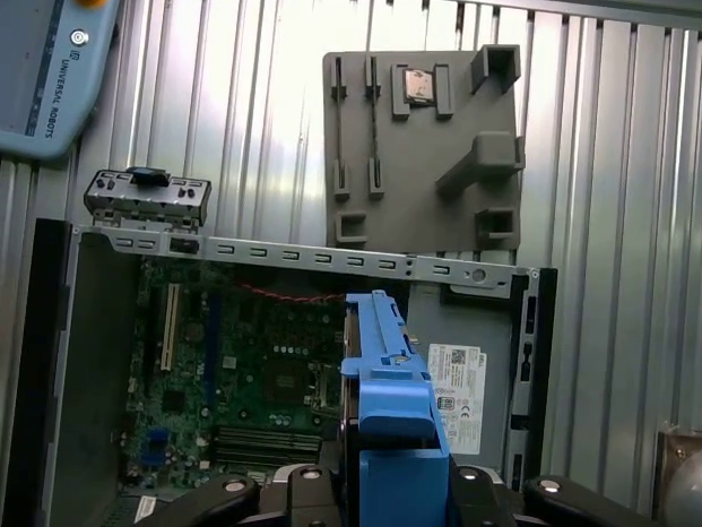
please estimate depth for the spot at pixel x=441, y=109
473 millimeters
What's the straight distance from the spot at pixel x=387, y=244 over to the spot at pixel x=462, y=271?
170 millimeters
What's the range from the camera to the spot at pixel x=462, y=271?
308 millimeters
Please tell me the depth of the spot at pixel x=91, y=239 as seen from the camera.
322 millimeters
